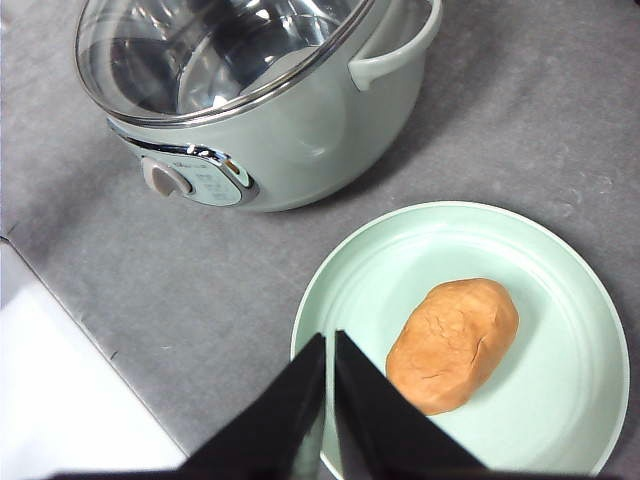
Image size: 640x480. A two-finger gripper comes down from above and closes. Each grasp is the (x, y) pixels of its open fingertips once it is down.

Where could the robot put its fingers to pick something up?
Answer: [[404, 306], [513, 380]]

